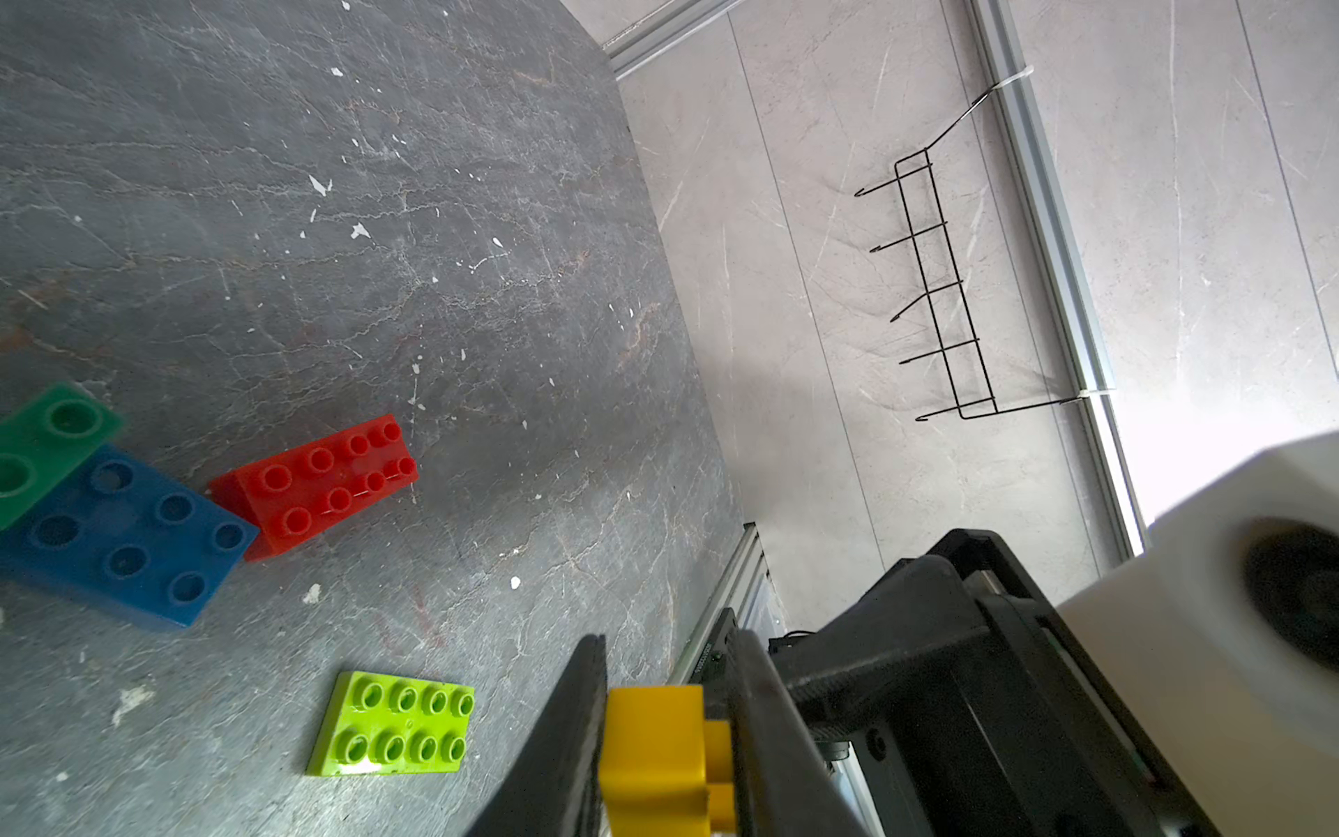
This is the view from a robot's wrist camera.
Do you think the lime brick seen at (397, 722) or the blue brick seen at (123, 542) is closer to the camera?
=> Going with the blue brick.
